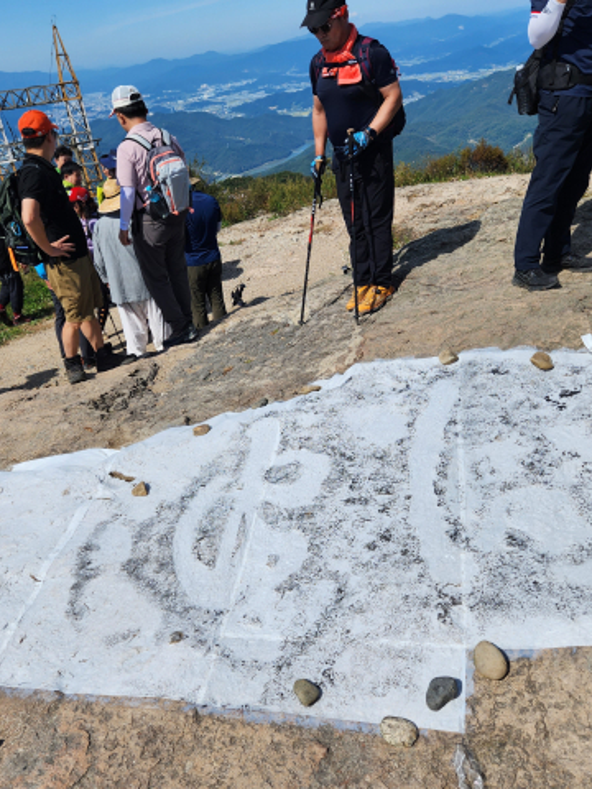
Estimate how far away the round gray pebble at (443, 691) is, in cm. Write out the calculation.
Edge pixels: (426, 693), (460, 693)
True size ≈ 12.1 cm
Size in the image = 460 - 426 = 34 px
Focal length ≈ 590 px
Distance from the camera = focal length * true size / size in the image = 590 * 12.1 / 34 = 210.0 cm
